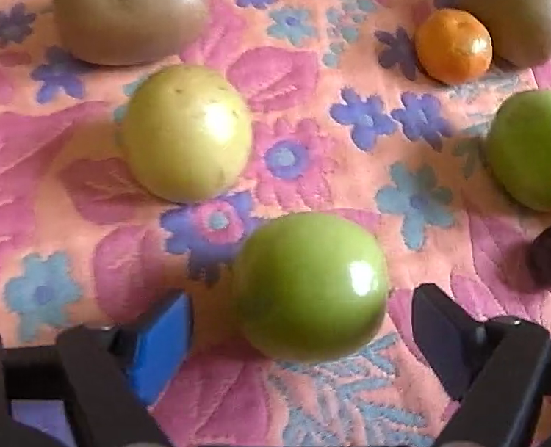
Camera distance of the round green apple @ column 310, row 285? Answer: 0.151 m
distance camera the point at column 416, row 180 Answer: 0.220 m
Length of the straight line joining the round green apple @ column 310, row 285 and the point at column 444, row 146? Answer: 0.114 m
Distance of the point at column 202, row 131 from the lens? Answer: 0.170 m
